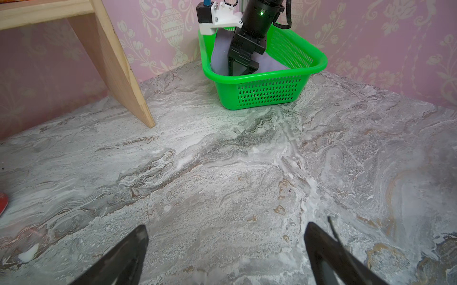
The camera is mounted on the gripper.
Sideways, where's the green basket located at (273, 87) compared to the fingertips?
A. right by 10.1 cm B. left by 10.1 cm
A
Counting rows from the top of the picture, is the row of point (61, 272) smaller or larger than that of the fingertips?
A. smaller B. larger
B
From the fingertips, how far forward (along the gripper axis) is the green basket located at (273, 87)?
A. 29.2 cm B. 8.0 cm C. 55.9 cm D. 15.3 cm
A
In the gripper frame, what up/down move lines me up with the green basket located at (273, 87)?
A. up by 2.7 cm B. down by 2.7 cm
A
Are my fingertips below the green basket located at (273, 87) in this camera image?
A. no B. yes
B
